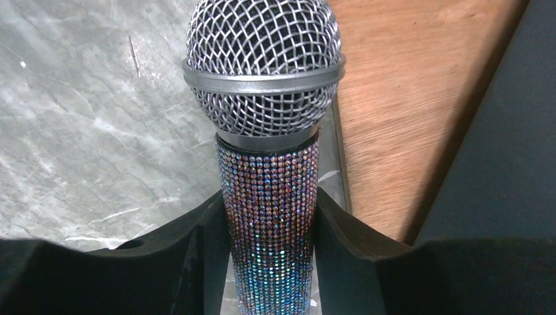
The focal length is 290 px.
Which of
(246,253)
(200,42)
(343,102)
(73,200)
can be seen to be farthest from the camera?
(73,200)

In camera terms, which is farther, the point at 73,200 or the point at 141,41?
the point at 73,200

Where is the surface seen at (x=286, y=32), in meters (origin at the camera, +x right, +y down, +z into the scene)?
(0.001, -0.033, 0.076)

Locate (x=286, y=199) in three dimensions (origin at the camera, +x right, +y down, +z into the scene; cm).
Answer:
(0.1, 1.5, 10.2)

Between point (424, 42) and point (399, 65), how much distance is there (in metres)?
0.015

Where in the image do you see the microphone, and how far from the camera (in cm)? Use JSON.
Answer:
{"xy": [263, 65], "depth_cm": 7.7}

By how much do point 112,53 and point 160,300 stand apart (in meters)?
0.120

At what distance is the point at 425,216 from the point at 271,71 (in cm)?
13.4

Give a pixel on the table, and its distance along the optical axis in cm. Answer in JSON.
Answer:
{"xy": [79, 132], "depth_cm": 14.5}

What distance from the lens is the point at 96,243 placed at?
0.169m

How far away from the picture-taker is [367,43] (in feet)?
0.422

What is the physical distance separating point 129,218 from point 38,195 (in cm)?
4.9

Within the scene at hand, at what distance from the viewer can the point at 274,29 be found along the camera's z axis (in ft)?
0.246

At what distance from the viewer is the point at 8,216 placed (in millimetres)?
158

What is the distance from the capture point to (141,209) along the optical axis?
163 mm

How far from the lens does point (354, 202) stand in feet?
0.517

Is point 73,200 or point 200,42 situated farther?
point 73,200

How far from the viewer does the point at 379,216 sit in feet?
0.530

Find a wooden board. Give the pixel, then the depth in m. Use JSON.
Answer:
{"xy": [406, 98], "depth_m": 0.139}

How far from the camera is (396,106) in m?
0.140
